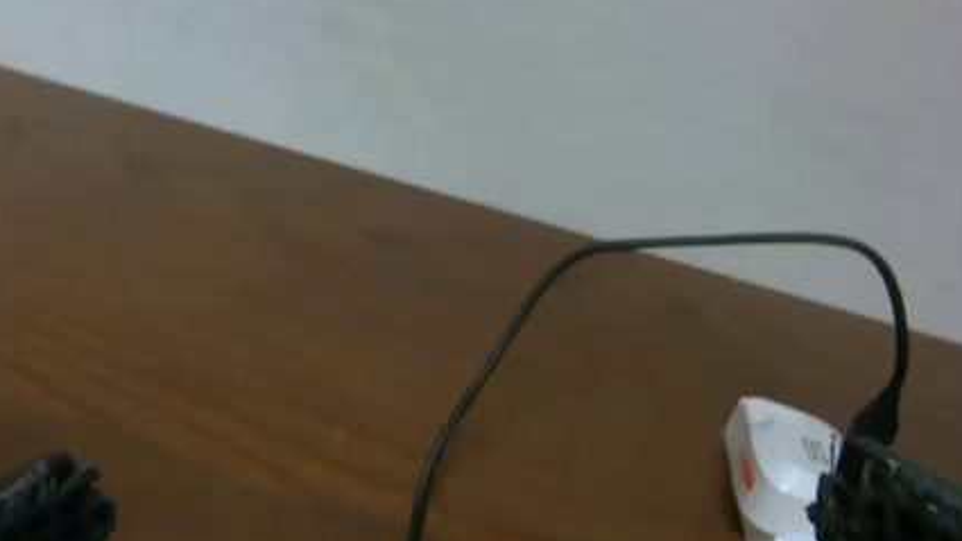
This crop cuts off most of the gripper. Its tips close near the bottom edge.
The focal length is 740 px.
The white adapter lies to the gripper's right.
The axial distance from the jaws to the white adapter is nineteen centimetres.
